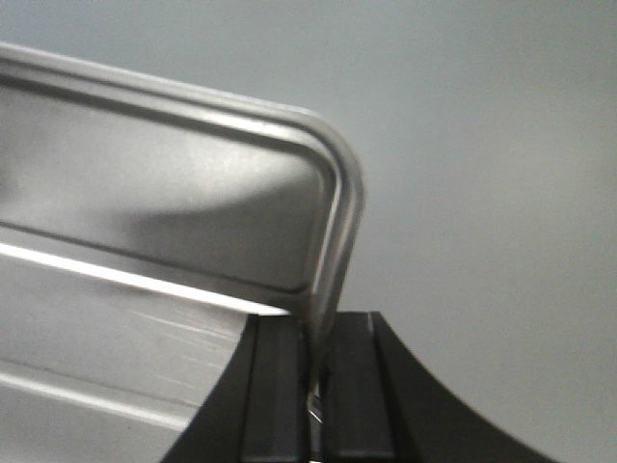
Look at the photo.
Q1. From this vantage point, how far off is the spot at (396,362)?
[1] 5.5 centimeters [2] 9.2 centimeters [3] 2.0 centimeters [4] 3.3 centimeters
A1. 2

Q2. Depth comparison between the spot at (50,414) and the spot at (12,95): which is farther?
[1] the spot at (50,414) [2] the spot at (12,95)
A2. 1

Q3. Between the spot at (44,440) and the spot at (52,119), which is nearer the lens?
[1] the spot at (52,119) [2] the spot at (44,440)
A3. 1

